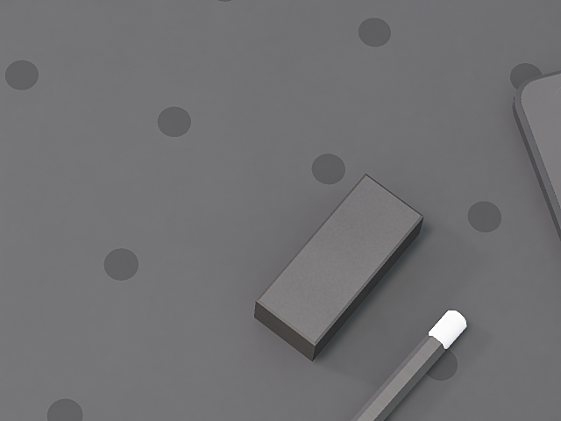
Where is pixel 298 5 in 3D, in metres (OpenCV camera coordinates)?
(0.006, -0.071, 0.754)

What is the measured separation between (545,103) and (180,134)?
0.407ft

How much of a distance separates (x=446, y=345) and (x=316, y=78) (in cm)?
10.7

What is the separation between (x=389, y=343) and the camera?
707 mm

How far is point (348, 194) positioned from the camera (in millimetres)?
710

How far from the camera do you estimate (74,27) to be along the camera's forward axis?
2.451 feet

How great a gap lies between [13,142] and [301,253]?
107 millimetres

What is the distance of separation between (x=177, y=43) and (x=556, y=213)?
5.60 inches

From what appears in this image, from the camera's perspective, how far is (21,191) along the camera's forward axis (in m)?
0.722

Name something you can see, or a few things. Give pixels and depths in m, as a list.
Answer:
- block [338,267]: 0.699 m

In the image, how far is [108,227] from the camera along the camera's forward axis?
71.9 centimetres

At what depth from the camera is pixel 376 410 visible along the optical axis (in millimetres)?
690

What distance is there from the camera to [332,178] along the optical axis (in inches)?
28.72

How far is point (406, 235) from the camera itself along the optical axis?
705mm

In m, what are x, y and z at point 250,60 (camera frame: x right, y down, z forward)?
(-0.010, -0.051, 0.745)
